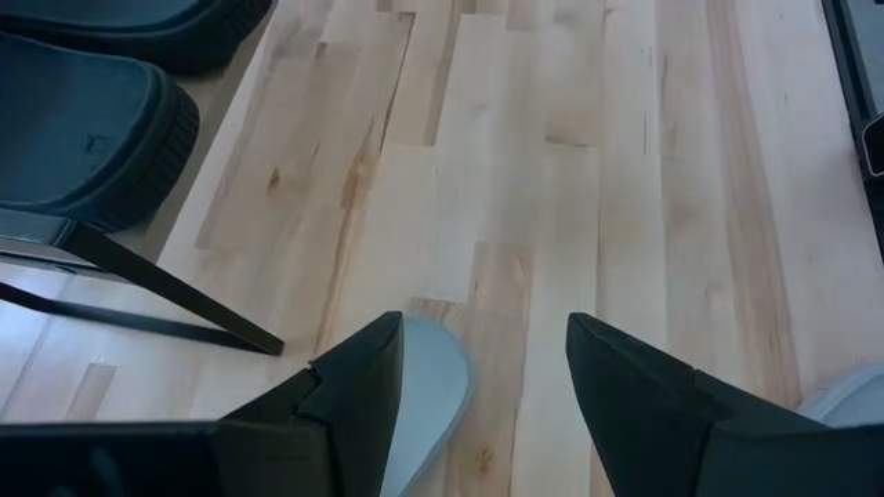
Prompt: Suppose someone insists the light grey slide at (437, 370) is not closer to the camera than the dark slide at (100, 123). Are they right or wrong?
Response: Right.

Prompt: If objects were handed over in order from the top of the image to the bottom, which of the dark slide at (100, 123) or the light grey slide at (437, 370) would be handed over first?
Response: The dark slide.

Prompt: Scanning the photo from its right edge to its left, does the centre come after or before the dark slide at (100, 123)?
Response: Before.

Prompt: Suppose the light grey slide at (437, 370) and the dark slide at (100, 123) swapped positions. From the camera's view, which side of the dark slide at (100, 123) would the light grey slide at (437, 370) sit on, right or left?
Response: Left.

